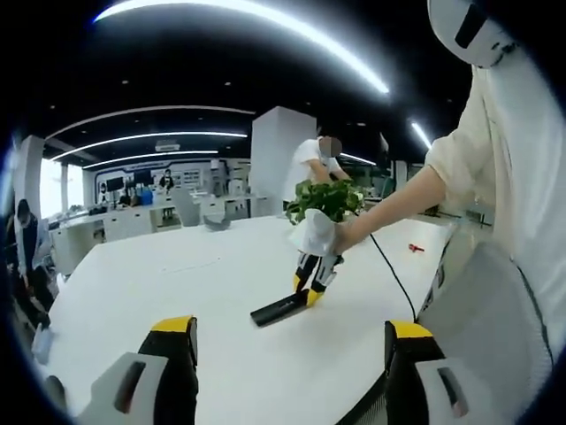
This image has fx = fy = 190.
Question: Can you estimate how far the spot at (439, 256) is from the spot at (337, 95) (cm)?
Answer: About 299.6 cm

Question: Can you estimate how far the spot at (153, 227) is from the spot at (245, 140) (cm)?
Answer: About 337.5 cm

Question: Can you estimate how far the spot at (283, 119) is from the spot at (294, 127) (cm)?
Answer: About 23.3 cm

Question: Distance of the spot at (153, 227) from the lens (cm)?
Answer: About 209.2 cm

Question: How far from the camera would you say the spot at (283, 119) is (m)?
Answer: About 2.723 m

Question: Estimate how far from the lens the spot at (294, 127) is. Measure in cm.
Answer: About 284.4 cm

